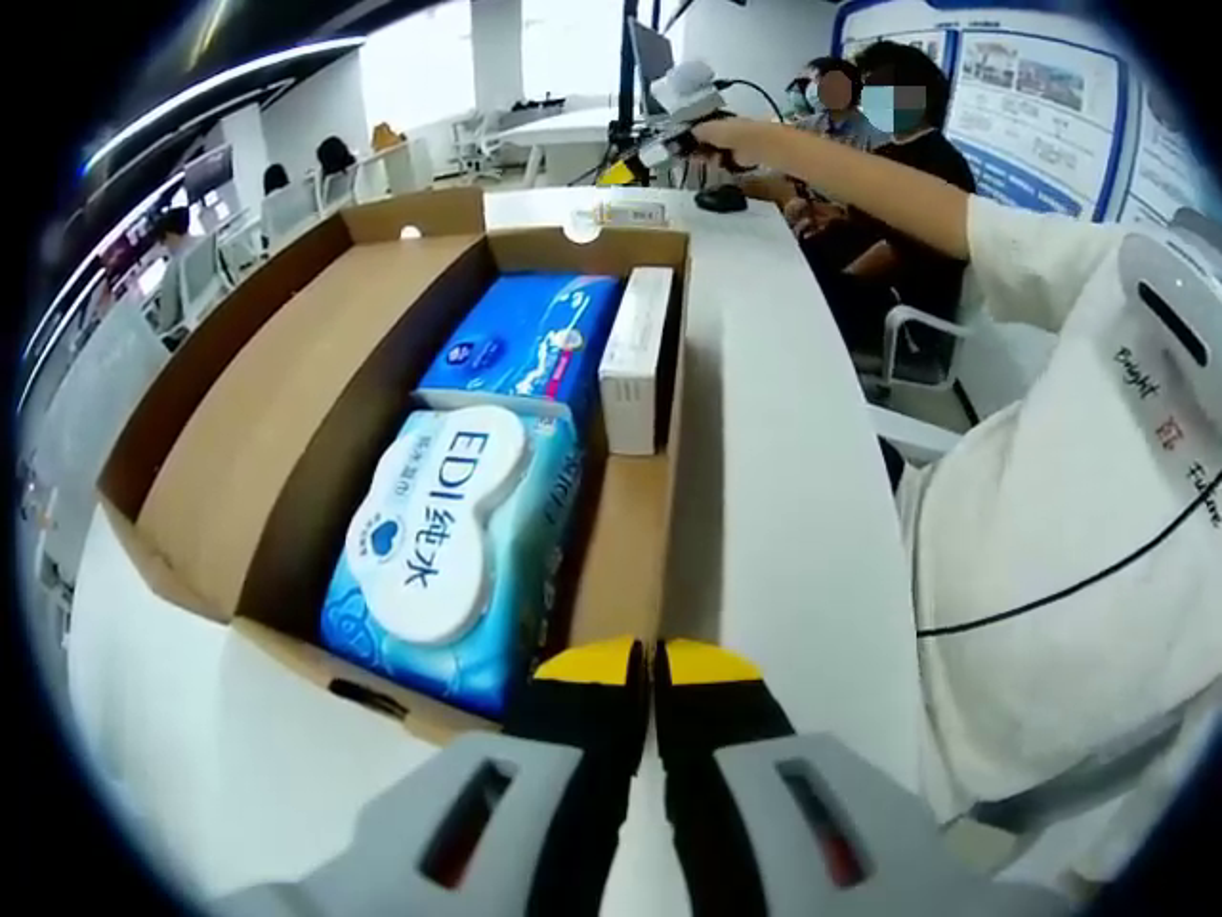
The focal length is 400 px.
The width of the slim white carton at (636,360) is 26 mm.
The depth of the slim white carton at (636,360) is 194 mm.
